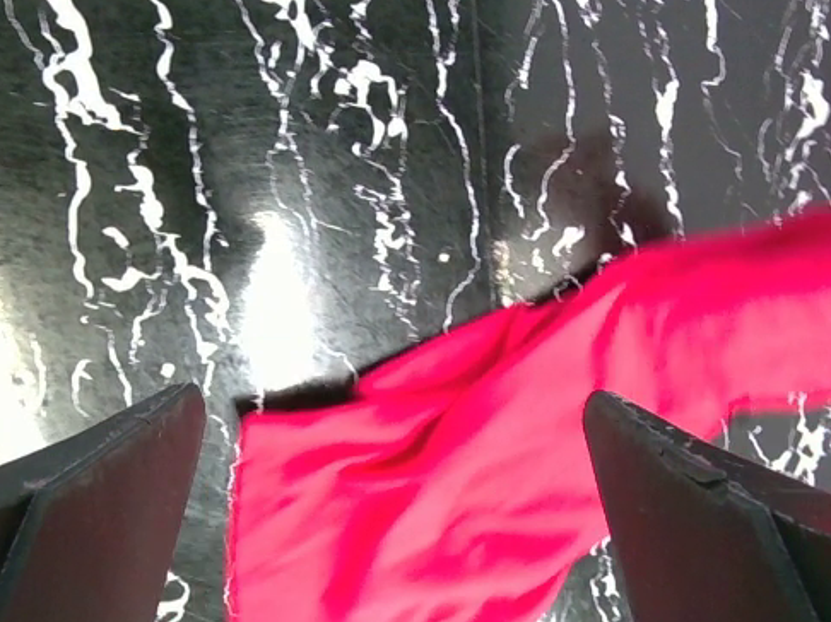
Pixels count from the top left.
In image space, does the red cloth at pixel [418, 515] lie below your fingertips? yes
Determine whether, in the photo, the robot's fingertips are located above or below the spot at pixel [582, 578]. above
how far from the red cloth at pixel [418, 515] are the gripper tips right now 223 millimetres
